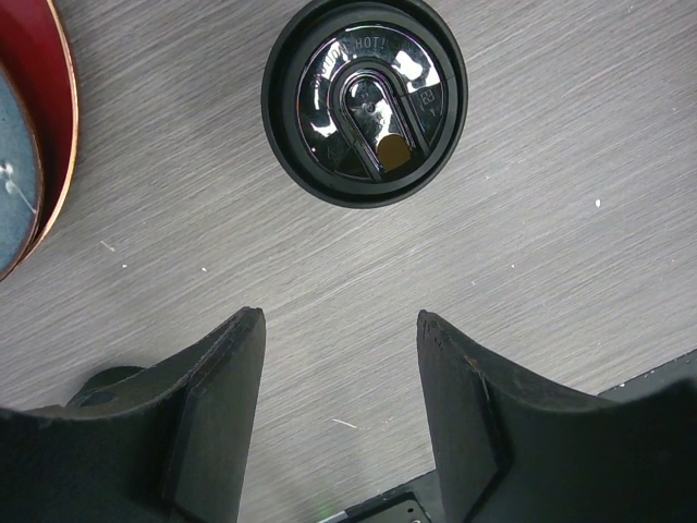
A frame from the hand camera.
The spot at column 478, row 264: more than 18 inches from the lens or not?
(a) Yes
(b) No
b

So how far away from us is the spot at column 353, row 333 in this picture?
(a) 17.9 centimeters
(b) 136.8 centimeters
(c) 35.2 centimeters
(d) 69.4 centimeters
c

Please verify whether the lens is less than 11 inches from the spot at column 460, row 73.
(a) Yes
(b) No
a

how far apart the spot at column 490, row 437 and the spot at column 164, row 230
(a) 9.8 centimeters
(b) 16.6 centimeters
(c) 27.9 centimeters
c

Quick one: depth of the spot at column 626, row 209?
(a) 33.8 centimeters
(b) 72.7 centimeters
a

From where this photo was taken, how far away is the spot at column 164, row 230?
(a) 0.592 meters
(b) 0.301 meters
b

